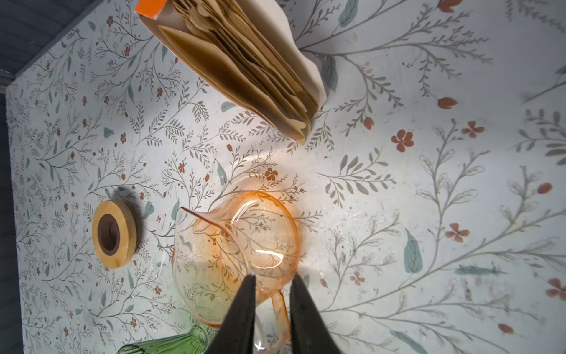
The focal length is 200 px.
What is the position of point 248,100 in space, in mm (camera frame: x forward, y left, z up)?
(149, 18, 51)

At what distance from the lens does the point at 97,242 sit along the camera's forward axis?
0.32m

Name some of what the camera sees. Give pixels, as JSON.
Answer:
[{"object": "orange glass pitcher", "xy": [236, 254]}, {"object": "wooden ring", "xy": [113, 234]}]

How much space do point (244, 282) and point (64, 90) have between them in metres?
0.57

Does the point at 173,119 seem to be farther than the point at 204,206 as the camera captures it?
Yes

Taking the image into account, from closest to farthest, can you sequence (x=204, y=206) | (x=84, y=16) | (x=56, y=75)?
(x=204, y=206) → (x=84, y=16) → (x=56, y=75)

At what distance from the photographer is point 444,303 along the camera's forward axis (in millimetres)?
161

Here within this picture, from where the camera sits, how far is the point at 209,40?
13.8 cm

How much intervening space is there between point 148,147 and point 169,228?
121mm

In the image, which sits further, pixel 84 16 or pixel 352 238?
pixel 84 16

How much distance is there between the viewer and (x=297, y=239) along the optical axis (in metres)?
0.21

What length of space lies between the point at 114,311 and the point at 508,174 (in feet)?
1.79

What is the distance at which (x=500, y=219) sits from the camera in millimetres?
147

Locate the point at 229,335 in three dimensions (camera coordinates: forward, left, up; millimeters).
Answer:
(60, 13, -46)

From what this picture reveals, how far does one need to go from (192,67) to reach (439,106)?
19.2 cm

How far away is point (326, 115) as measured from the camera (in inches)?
7.77

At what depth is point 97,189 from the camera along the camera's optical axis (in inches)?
14.50

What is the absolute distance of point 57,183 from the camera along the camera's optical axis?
433 mm
